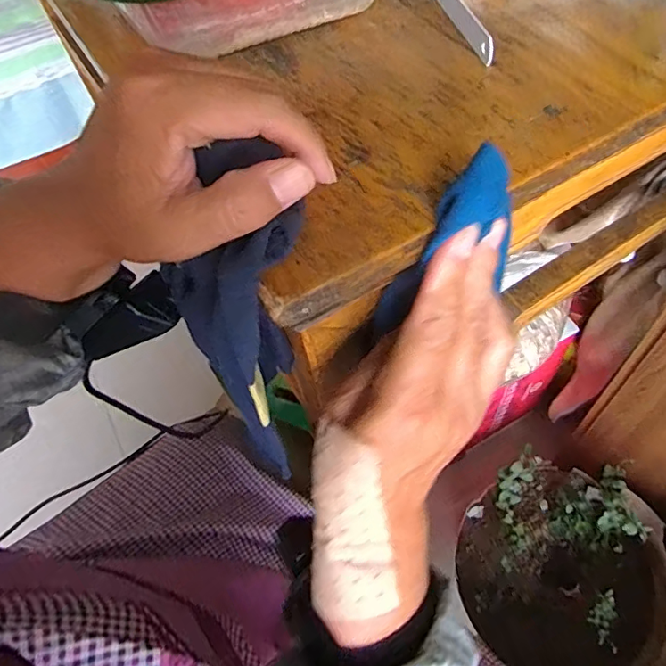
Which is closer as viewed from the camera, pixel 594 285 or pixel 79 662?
pixel 79 662

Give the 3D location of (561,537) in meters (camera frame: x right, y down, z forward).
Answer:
(0.342, 0.299, 0.712)

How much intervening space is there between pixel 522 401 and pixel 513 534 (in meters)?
0.289

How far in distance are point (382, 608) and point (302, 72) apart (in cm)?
29.3

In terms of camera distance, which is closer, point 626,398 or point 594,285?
point 626,398

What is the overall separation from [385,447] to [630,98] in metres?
0.231

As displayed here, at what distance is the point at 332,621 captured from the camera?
254 mm

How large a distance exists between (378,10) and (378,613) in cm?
36.0

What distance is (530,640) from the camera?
768 mm

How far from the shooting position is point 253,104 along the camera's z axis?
18.7 cm

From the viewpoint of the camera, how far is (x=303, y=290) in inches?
7.84

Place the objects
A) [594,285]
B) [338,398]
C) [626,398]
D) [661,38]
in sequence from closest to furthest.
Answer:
[338,398], [661,38], [626,398], [594,285]

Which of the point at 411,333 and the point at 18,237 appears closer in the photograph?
the point at 411,333

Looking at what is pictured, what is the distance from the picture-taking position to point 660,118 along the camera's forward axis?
250 mm

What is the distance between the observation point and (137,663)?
0.257 m

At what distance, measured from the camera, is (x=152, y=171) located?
0.193m

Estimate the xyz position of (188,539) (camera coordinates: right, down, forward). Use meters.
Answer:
(-0.140, 0.208, 0.548)

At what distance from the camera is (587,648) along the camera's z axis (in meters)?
0.685

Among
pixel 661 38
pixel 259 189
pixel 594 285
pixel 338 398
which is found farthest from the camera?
pixel 594 285

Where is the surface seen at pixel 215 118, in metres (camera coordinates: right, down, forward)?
(-0.041, -0.080, 0.187)

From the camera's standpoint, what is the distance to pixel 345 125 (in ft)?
0.851

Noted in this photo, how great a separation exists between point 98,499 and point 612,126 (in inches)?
23.24

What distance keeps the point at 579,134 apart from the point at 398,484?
197 mm
